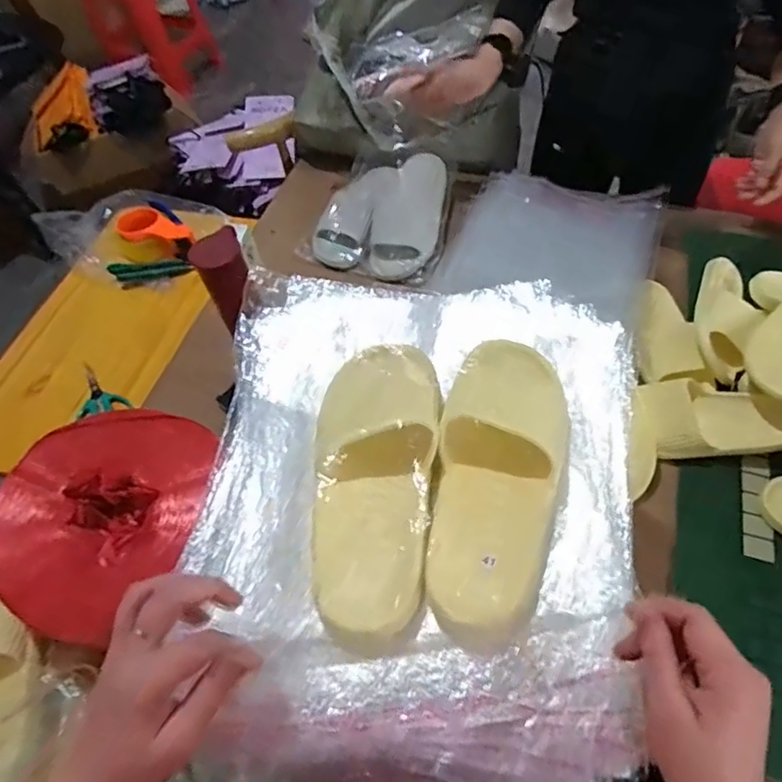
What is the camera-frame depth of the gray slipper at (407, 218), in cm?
108.3
